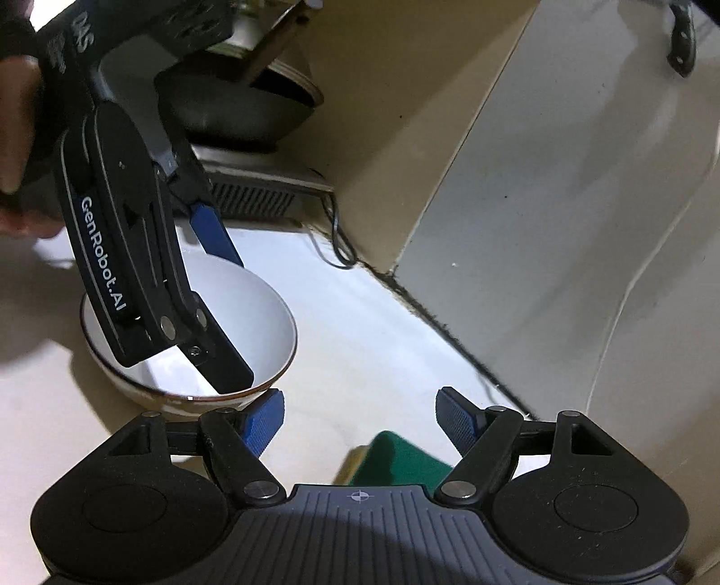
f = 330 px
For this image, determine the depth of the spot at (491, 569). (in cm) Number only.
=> 3.5
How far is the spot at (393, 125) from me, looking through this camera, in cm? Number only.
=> 41.1
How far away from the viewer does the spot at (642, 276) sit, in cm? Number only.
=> 24.5
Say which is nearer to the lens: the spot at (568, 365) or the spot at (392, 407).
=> spot at (392, 407)
